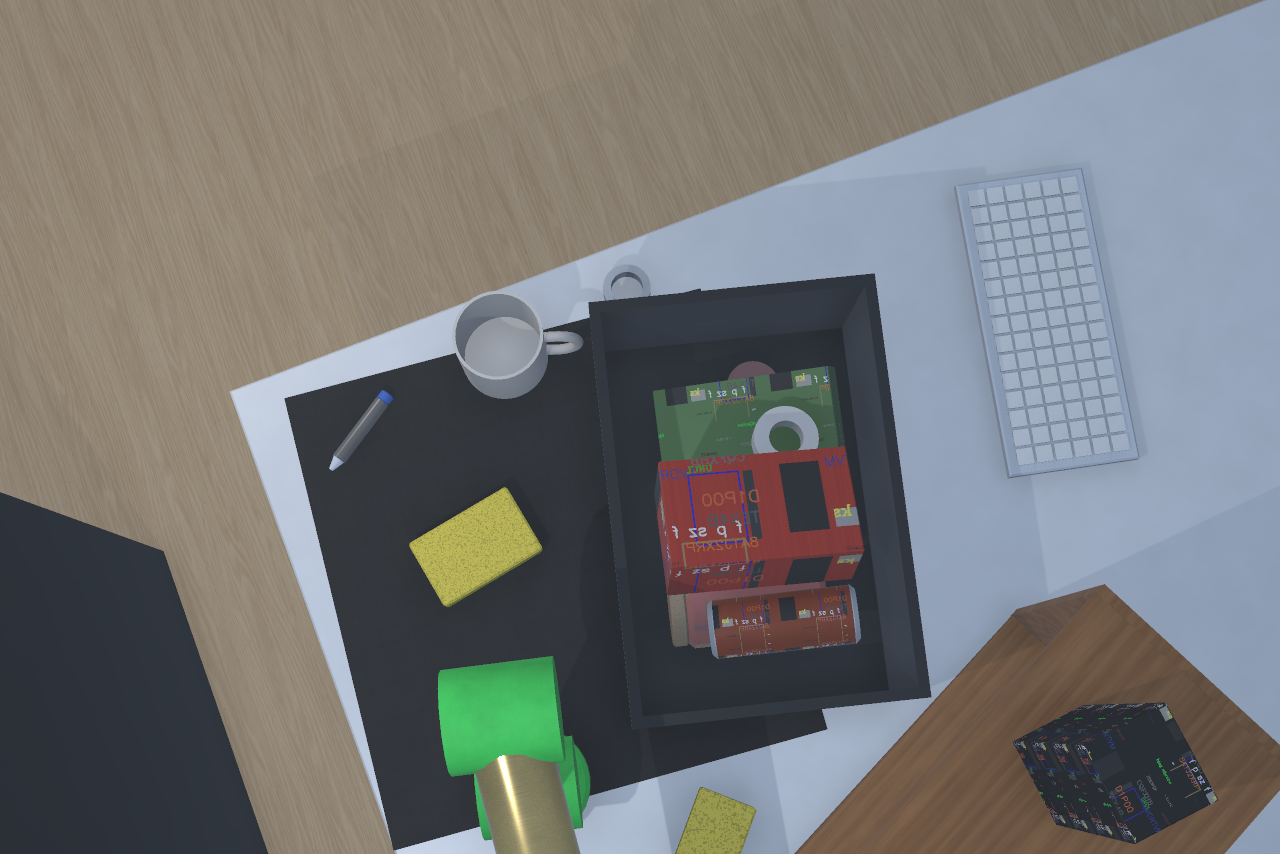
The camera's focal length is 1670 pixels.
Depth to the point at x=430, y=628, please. About 1.62 m.
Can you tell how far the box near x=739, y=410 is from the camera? About 1.59 m.
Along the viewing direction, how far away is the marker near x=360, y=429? About 1.64 m.
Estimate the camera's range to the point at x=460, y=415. About 1.66 m.
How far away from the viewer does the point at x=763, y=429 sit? About 1.54 m.
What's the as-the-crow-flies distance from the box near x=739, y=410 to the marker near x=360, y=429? About 0.37 m.
